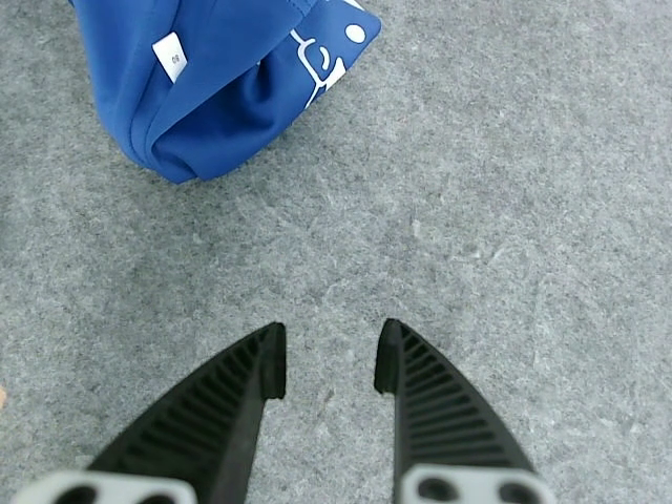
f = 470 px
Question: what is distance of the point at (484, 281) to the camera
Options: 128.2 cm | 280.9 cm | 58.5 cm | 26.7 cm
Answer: 26.7 cm

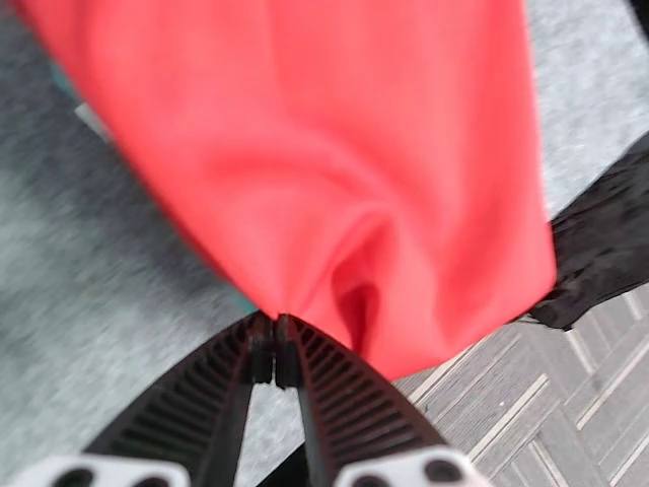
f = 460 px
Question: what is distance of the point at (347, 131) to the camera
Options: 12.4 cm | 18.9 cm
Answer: 18.9 cm

